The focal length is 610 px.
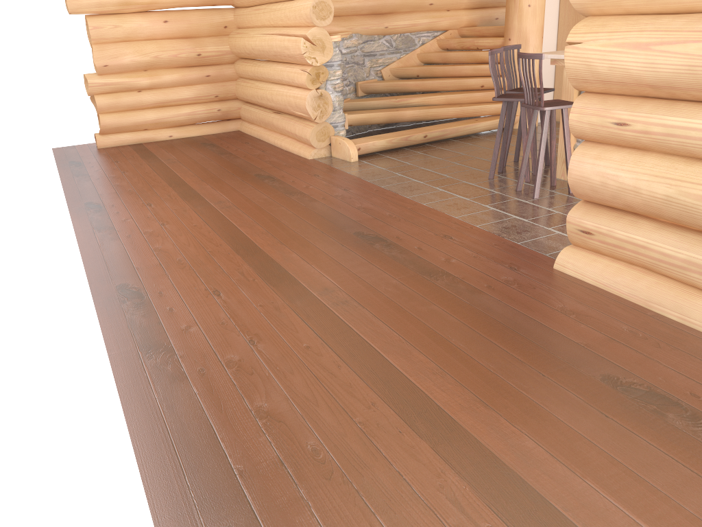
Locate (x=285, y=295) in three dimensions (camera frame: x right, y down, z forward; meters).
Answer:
(-0.44, 0.21, 4.10)

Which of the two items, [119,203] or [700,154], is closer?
[700,154]

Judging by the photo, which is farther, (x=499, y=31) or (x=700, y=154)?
(x=499, y=31)

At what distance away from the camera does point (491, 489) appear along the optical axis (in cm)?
234

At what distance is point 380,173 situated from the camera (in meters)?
7.11

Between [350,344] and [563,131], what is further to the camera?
[563,131]

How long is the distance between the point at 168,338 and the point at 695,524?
2778 mm

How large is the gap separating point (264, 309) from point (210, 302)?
0.41 meters

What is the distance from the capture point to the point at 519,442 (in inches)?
102

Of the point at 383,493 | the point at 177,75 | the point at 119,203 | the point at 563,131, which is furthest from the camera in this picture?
the point at 177,75

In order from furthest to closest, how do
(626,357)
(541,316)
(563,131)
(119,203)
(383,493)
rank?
1. (119,203)
2. (563,131)
3. (541,316)
4. (626,357)
5. (383,493)

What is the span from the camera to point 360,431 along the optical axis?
2.71m

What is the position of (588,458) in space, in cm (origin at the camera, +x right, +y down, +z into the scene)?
(96, 79, 247)

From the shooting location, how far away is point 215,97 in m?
10.3

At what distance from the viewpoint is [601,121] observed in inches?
147

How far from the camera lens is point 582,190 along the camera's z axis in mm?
3991

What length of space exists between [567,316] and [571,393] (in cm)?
81

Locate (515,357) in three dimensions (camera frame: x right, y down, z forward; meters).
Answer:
(0.86, 0.50, 3.20)

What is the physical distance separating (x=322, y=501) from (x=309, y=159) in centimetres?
617

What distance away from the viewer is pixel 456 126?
858cm

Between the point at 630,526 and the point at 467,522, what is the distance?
0.56m

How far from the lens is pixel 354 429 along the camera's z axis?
2.72 m

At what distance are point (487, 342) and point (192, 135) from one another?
8112 millimetres
